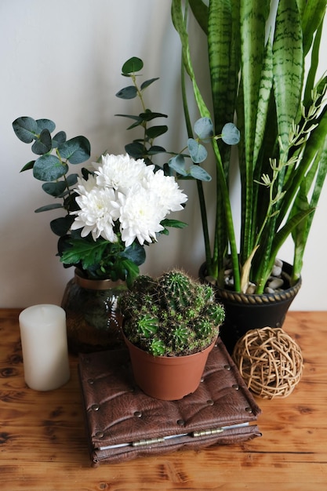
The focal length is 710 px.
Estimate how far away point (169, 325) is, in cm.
92.6
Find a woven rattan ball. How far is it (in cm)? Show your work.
Location: (269, 361)
Endpoints: (248, 331), (290, 393)
Apparent span = √((290 - 248)² + (393 - 331)²) = 75 px
Physical span ≈ 10.8 cm
Depth = focal length · physical span / apparent span = 710 · 10.8 / 75 = 102.2 cm
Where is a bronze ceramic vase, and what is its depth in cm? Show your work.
Location: (92, 314)
Endpoints: (90, 279), (96, 350)
Apparent span = √((96 - 90)² + (350 - 279)²) = 71 px
Physical span ≈ 10.9 cm
Depth = focal length · physical span / apparent span = 710 · 10.9 / 71 = 109.0 cm
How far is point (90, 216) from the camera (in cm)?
94.1
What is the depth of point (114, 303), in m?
1.080
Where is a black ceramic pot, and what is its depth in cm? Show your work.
Location: (252, 308)
Endpoints: (220, 327), (300, 285)
Apparent span = √((300 - 220)² + (327 - 285)²) = 90 px
Physical span ≈ 13.9 cm
Depth = focal length · physical span / apparent span = 710 · 13.9 / 90 = 109.7 cm
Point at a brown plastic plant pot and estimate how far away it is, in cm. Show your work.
Location: (167, 372)
Endpoints: (132, 370), (201, 374)
Apparent span = √((201 - 132)² + (374 - 370)²) = 69 px
Physical span ≈ 9.2 cm
Depth = focal length · physical span / apparent span = 710 · 9.2 / 69 = 94.7 cm
